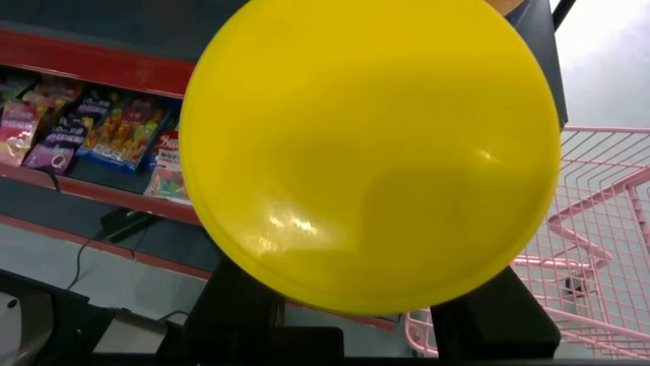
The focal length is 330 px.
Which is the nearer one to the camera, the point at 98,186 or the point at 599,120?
the point at 98,186

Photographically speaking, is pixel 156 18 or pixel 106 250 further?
pixel 106 250

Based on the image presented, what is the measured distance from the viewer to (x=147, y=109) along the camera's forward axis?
2.708ft

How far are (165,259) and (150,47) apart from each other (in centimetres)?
93.5

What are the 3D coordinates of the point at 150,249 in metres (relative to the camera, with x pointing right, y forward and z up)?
(-0.587, 1.139, -0.226)

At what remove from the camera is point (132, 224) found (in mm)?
1159

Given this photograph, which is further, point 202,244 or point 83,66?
point 202,244

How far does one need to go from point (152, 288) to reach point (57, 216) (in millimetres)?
428

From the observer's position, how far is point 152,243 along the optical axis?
3.764ft

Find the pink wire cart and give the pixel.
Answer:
(600, 253)

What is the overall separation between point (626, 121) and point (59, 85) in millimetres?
2181

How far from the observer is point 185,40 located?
360 millimetres

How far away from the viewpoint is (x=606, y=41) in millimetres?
1774

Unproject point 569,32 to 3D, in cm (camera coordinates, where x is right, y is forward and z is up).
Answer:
(131.7, 181.3, 81.1)

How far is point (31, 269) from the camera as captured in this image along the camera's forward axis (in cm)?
119.0

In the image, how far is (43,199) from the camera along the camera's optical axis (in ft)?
3.95

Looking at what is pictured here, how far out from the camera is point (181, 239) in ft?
3.77

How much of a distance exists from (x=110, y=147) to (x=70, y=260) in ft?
2.23
